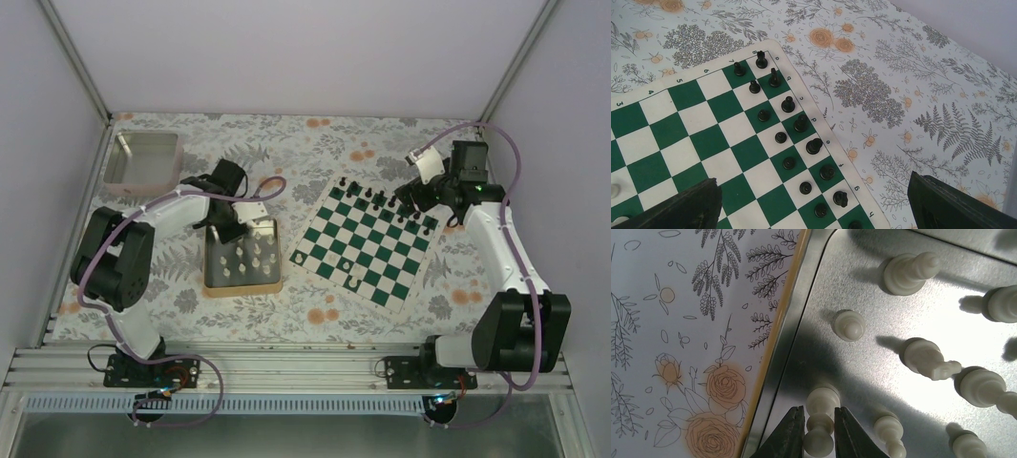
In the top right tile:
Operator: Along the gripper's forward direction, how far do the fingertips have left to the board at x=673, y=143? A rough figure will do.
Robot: 14cm
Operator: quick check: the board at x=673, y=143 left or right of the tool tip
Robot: left
